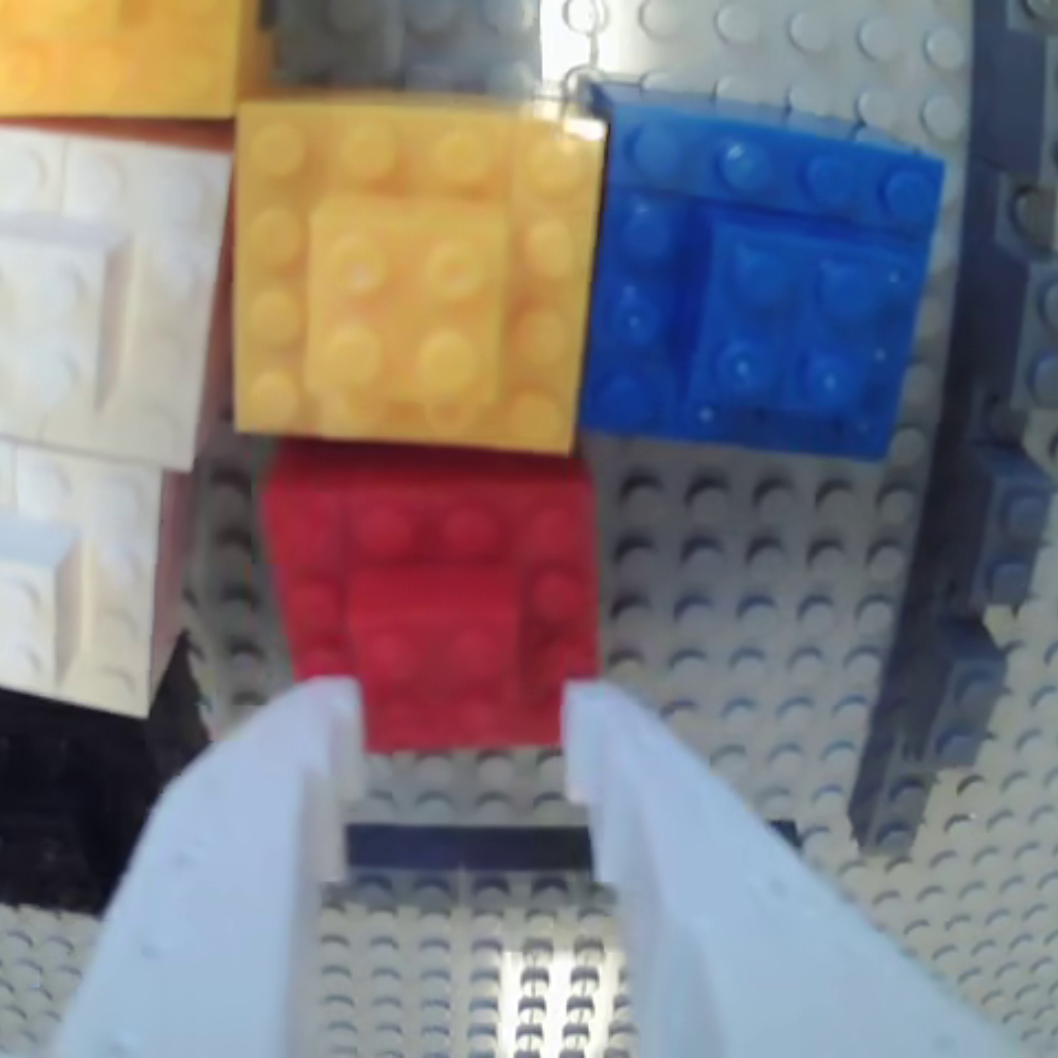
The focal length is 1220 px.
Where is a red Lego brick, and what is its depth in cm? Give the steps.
Position in the image: (433, 567)
Opposite edges: (278, 596), (596, 596)
Apparent size = 596 - 278 = 318 px
Physical size: about 3.2 cm
Distance from the camera = focal length * physical size / apparent size = 1220 * 3.2 / 318 = 12.3 cm
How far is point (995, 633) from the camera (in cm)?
15.2
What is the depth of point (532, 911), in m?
0.174
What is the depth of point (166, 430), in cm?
11.6
